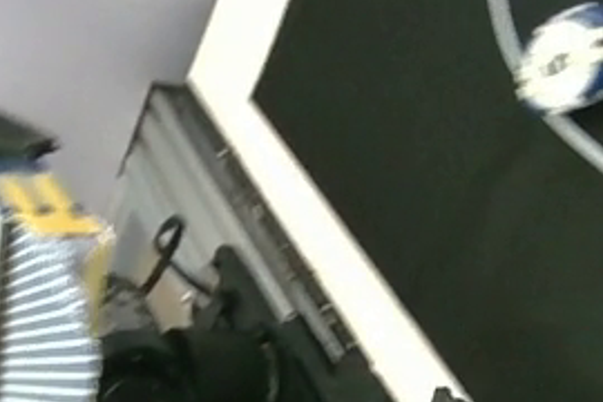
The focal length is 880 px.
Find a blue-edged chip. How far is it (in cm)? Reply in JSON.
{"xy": [575, 61], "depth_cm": 34.2}
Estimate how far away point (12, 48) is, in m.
0.664
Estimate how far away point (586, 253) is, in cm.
35.4
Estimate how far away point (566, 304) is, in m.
0.361
